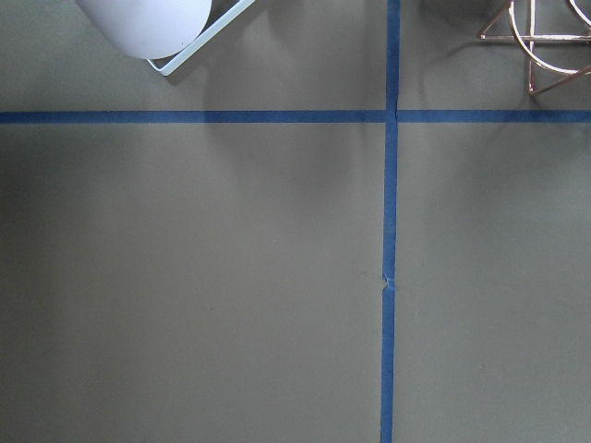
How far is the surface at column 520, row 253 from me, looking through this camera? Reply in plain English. Maybe 345 mm.
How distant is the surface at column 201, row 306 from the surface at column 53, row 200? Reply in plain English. That's roughly 152 mm.
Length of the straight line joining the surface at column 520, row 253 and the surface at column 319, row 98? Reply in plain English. Just about 204 mm.
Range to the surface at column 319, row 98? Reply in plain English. The camera is 345 mm from the surface at column 319, row 98.
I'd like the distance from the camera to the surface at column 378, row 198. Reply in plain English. It's 347 mm away.
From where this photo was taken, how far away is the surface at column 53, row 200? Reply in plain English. That's 358 mm.
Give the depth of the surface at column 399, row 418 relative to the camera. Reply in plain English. Looks like 357 mm.
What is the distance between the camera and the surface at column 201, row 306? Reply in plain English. Maybe 358 mm.
